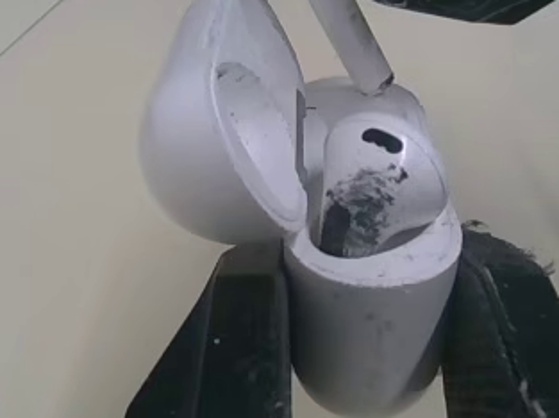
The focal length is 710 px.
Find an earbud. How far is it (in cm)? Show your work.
Location: (383, 174)
Endpoints: (324, 182), (447, 191)
Apparent size = √((447 - 324)² + (191 - 182)²) = 123 px
Real size ≈ 1.4 cm
Distance = focal length × real size / apparent size = 710 × 1.4 / 123 = 8.1 cm
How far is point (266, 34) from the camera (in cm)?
8.5
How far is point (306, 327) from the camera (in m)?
0.078
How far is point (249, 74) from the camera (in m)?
0.079
